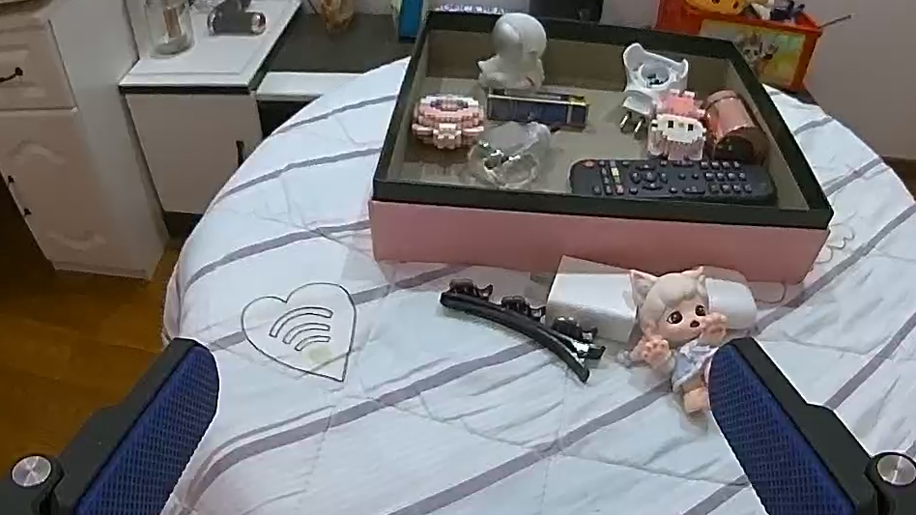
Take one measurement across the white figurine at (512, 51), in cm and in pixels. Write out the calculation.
Real span ≈ 6.3 cm
Endpoints: (512, 13), (512, 90)
Apparent span = 90 - 13 = 77 px
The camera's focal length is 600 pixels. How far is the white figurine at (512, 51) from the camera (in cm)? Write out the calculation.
Distance from the camera = focal length × real span / apparent span = 600 × 6.3 / 77 = 49.1 cm
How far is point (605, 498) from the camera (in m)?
0.241
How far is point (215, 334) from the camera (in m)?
0.305
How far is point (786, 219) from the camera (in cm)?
31.9
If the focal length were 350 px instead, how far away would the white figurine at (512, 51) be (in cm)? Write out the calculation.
Distance from the camera = focal length × real span / apparent span = 350 × 6.3 / 77 = 28.6 cm
